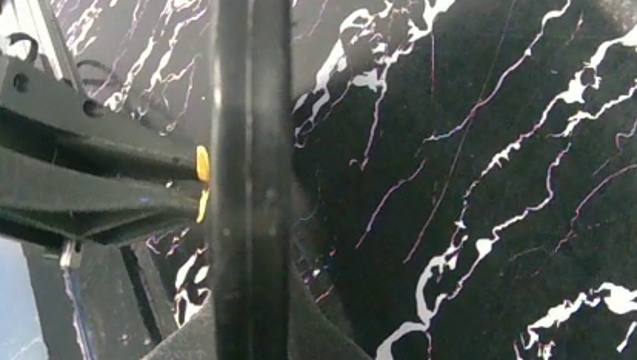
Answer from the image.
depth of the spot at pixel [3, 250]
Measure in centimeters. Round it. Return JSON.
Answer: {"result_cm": 64}
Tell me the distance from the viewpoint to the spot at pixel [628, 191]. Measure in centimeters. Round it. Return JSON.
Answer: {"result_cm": 24}
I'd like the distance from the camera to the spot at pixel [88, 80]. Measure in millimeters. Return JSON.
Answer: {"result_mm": 593}
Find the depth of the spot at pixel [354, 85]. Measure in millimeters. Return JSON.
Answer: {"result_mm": 349}
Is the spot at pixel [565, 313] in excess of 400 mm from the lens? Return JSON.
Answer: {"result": false}
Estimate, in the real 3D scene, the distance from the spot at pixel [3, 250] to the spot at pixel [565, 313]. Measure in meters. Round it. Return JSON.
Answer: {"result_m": 0.56}
